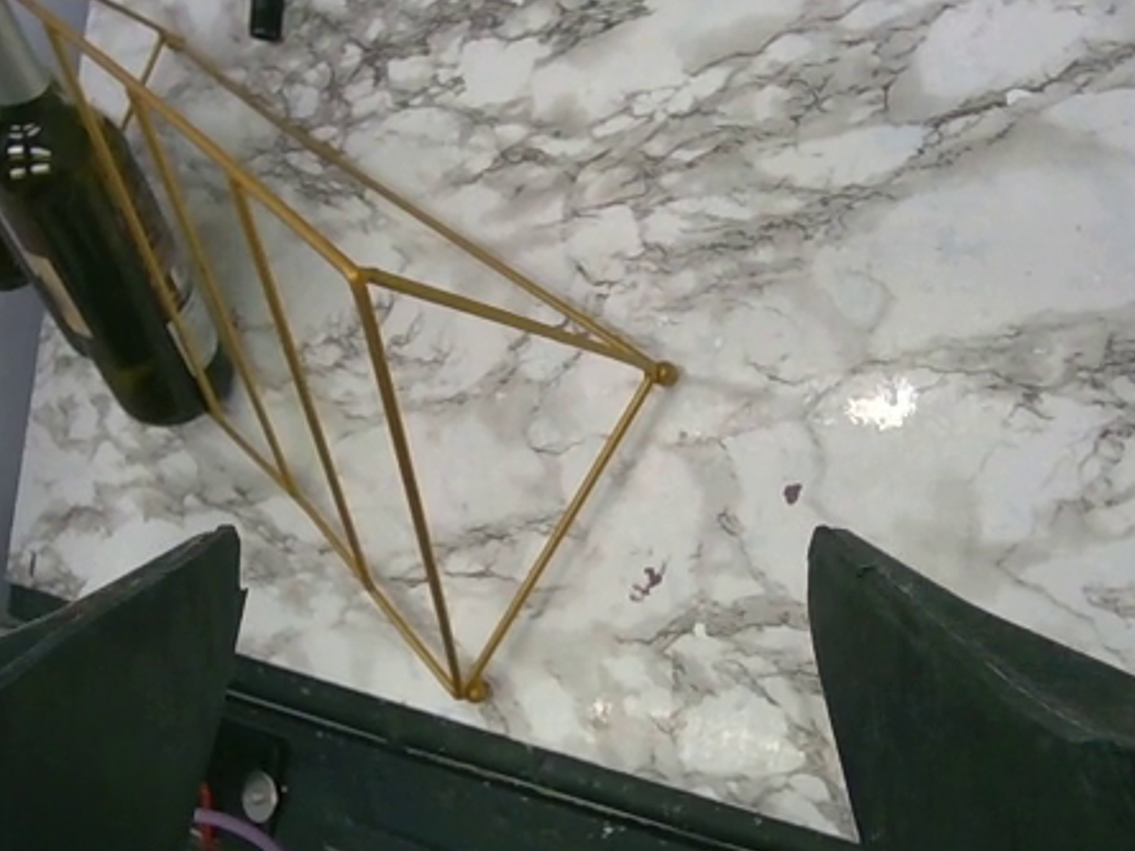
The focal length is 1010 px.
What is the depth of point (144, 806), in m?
0.113
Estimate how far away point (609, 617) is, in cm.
48.4
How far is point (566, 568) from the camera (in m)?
0.500
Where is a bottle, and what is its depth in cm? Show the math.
Pixel: (49, 182)
Opposite edges: (4, 214), (126, 148)
Span in pixels = √((126 - 4)² + (214 - 148)²) = 139 px
Real span ≈ 7.0 cm
Depth = focal length × real span / span in pixels = 1010 × 7.0 / 139 = 50.9 cm
